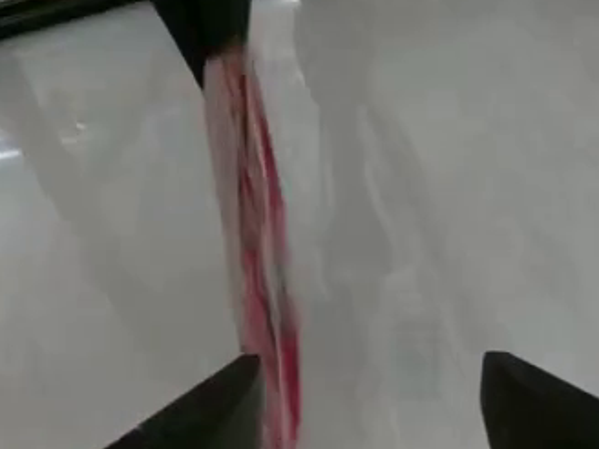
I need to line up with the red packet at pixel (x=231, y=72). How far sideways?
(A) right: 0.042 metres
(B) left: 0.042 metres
B
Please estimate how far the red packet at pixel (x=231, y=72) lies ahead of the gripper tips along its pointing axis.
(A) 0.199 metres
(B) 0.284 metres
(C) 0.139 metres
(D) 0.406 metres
C
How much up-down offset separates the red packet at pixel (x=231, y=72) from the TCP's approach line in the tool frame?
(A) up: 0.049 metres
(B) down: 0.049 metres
A
